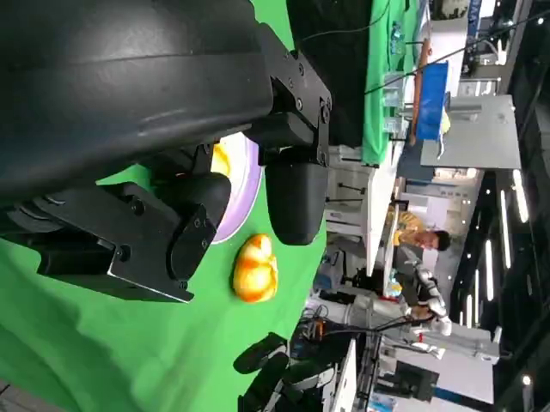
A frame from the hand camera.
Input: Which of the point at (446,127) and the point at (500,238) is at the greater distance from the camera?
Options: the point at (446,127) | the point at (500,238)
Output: the point at (500,238)
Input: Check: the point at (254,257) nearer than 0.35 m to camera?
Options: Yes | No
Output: No
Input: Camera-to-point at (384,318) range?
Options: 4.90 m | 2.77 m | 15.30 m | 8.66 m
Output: 2.77 m
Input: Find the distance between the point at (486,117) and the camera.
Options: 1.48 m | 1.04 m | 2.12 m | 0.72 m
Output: 1.48 m
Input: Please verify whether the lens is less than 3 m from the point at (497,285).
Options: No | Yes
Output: No
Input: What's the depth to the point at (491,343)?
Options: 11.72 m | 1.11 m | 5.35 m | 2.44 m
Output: 2.44 m
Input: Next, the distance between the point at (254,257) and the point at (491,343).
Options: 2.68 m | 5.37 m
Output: 2.68 m
